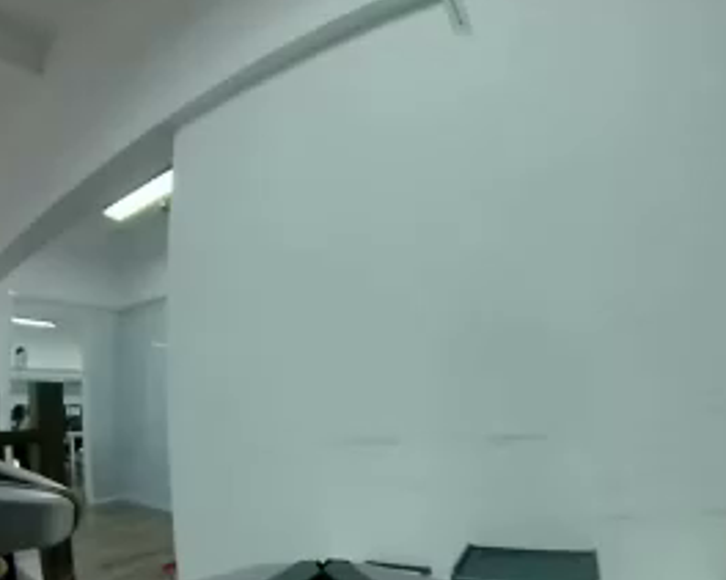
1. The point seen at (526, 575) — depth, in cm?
around 55.2 cm
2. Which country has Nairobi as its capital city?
Nairobi is the capital of Kenya.
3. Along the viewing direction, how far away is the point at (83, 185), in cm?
around 178.8 cm
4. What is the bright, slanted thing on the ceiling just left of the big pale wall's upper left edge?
It is a lit ceiling light.
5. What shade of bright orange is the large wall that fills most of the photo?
The large wall isn't orange; it is a pale greyish white.
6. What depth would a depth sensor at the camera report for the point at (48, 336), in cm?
around 440.2 cm
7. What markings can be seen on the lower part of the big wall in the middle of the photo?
Faint horizontal streaks
